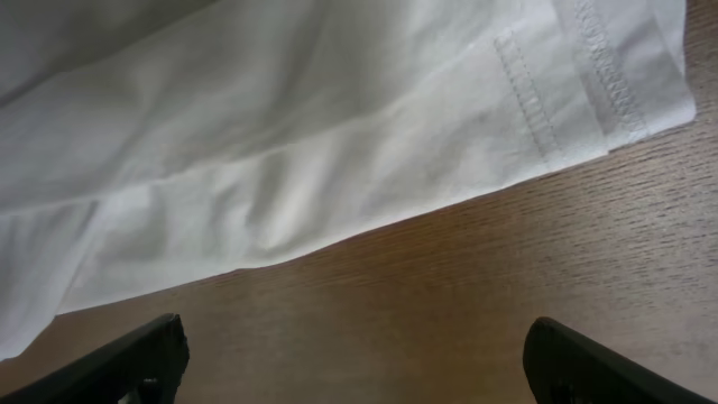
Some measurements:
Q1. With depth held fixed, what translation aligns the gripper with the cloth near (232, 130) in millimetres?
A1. 57 left / 31 up

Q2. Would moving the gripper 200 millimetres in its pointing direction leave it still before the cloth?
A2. no

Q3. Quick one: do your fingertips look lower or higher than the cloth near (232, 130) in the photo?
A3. lower

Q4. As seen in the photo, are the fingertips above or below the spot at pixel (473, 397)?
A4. above

